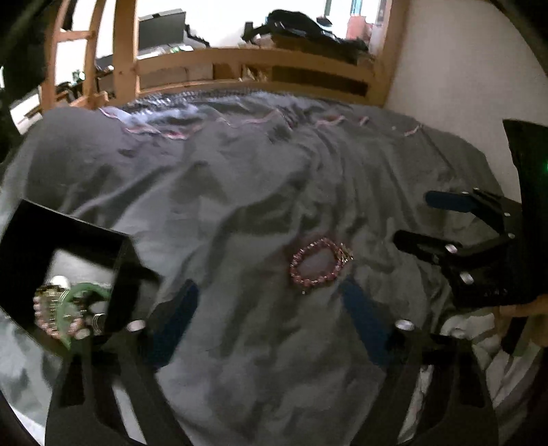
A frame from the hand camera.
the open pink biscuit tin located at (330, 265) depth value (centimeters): Not visible.
